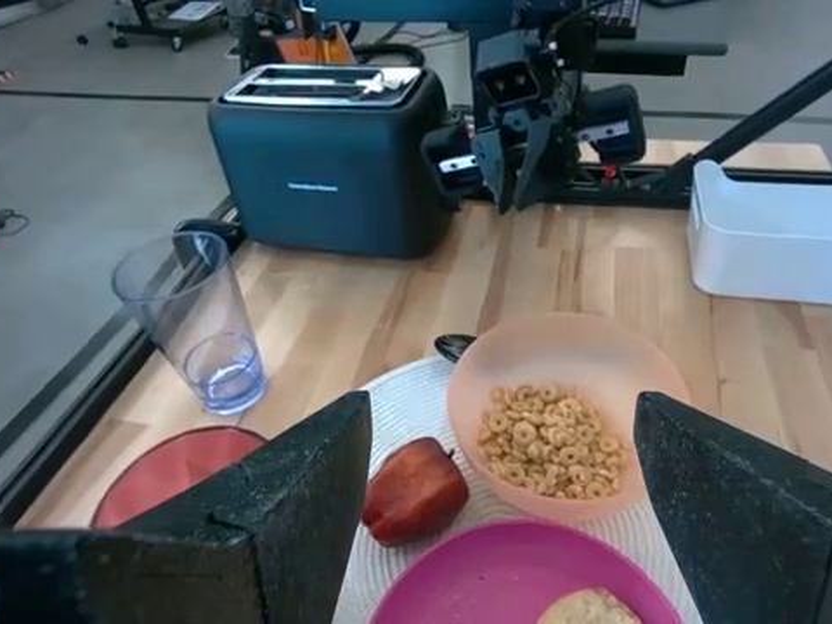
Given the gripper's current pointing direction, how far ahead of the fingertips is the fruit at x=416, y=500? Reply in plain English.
In the pointing direction, the distance still to close between the jaws and the fruit at x=416, y=500 is 8.1 in.
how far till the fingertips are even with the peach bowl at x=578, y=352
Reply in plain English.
The remaining forward travel before the fingers are even with the peach bowl is 13.7 in.
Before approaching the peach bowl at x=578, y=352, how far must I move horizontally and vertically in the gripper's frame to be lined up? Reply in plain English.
To center the peach bowl at x=578, y=352 on the tool axis, the gripper moves 3.7 in to the right and 5.4 in down.
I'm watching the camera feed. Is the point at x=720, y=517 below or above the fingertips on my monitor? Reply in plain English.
In the picture, the point at x=720, y=517 is below the fingertips.
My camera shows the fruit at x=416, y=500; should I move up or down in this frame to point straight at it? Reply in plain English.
In the wrist camera image, pointing straight at the fruit at x=416, y=500 requires the gripper to move down.
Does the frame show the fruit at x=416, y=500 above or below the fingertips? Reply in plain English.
The fruit at x=416, y=500 appears below the fingertips in the frame.
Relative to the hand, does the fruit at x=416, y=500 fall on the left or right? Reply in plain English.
From the hand's current position, the fruit at x=416, y=500 is to the left.
